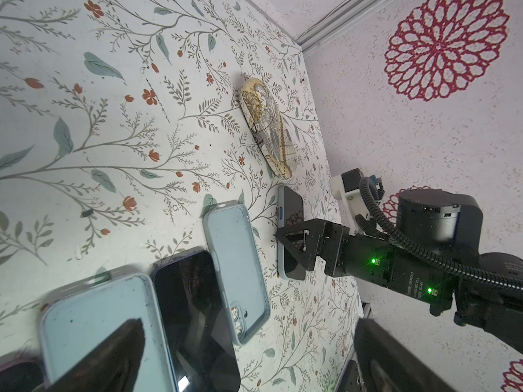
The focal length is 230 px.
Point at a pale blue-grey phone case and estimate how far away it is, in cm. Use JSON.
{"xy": [226, 222], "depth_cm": 28.0}
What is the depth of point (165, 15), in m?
0.271
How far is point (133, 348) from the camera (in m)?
0.087
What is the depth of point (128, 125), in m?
0.212
